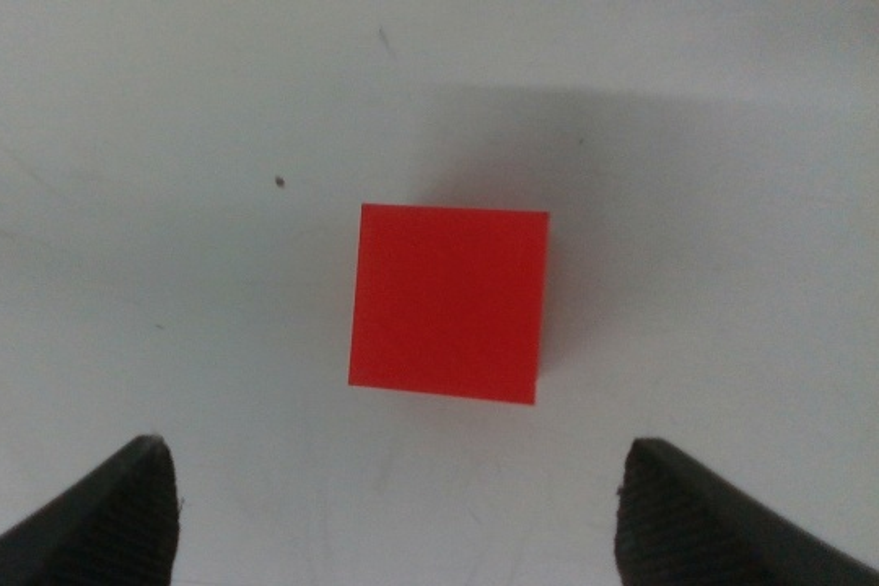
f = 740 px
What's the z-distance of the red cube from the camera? Approximately 19.8 cm
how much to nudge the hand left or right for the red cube 1.8 cm right
